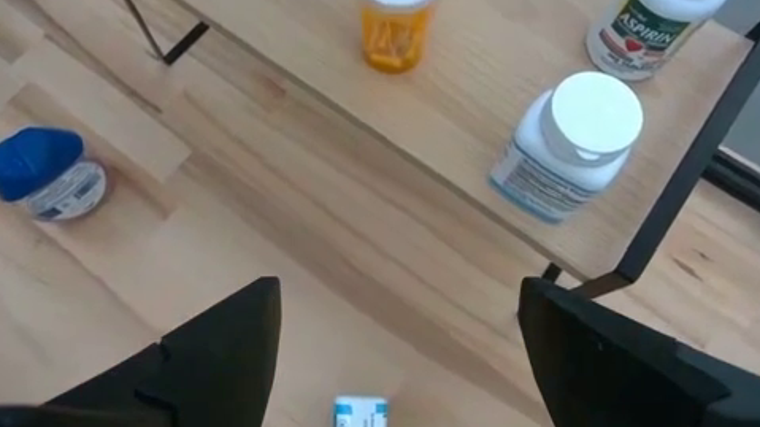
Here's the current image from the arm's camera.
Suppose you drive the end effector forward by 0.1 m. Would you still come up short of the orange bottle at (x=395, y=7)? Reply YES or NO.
YES

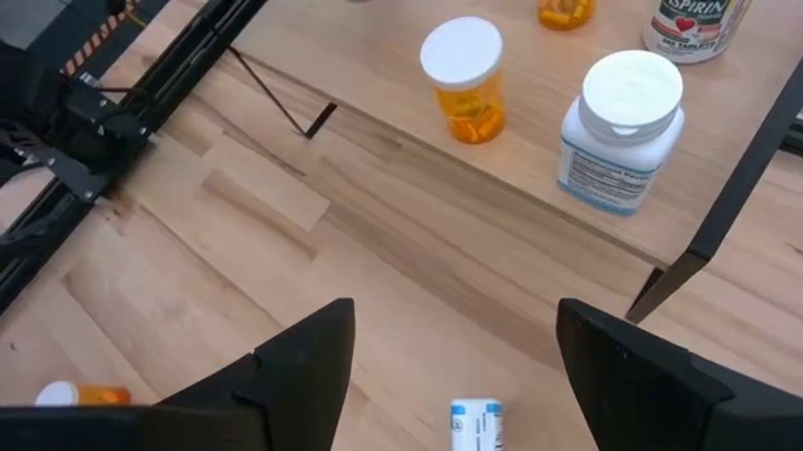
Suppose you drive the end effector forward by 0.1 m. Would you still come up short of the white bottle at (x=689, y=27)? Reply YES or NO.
YES

